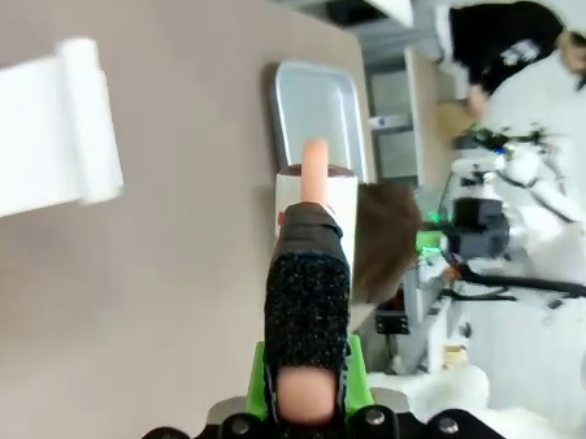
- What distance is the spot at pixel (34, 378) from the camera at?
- approximately 32.0 centimeters
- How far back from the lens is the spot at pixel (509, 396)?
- approximately 370.0 centimeters
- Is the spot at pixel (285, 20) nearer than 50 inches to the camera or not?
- yes
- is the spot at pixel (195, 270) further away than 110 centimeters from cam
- no
